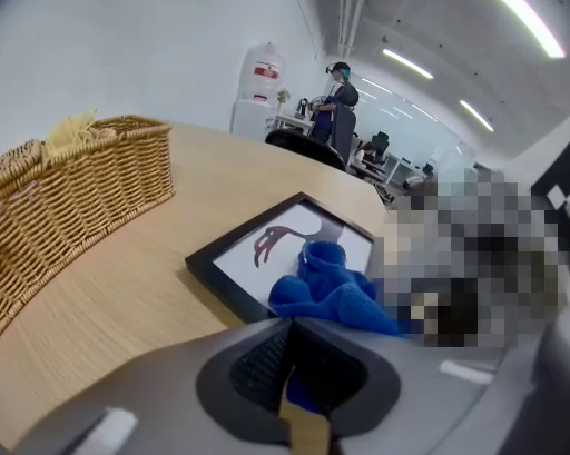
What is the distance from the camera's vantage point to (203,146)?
1.177ft

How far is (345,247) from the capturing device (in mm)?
198

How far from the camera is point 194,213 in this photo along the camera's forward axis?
0.18 meters

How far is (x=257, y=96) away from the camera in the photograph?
1167 mm

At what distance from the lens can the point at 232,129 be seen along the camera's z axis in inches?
51.56

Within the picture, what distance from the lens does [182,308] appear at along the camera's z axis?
103 millimetres

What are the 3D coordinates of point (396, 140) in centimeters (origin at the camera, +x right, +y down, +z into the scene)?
(255.8, -203.7, 323.6)

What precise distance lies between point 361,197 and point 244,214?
28.7cm

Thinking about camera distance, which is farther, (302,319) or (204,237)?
(204,237)

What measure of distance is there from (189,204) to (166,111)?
87.9 centimetres

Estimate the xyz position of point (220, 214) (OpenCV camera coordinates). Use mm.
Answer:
(-77, -17, 194)

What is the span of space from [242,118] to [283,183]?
4.241 feet

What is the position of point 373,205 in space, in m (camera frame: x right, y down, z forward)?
(0.202, -0.053, 0.357)

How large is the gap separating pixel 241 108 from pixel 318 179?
126.5cm

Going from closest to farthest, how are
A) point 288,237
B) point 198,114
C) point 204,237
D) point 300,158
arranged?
1. point 204,237
2. point 288,237
3. point 300,158
4. point 198,114

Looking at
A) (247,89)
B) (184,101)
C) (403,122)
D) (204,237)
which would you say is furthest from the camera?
(403,122)

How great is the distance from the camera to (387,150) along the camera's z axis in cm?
340.4

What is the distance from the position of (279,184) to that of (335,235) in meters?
0.14

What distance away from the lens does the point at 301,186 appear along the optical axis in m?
0.31

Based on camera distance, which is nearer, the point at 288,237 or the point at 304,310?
the point at 304,310

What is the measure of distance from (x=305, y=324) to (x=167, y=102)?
1.06m

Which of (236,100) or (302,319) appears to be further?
(236,100)

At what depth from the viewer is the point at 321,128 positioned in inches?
65.48
